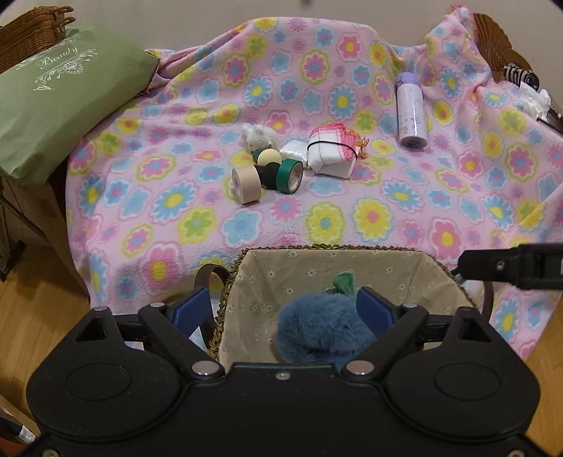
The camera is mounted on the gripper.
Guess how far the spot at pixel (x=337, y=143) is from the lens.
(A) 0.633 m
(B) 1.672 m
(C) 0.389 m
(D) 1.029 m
C
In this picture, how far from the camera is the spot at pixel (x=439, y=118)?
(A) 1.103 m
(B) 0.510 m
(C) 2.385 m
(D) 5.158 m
B
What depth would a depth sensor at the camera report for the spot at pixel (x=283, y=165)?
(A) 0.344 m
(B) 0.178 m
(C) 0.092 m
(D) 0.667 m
A
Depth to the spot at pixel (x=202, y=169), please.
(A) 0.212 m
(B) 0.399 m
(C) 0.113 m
B
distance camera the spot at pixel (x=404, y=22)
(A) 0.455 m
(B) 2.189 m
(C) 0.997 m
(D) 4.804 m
A
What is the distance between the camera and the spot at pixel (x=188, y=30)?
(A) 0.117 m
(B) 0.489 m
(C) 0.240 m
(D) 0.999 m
B
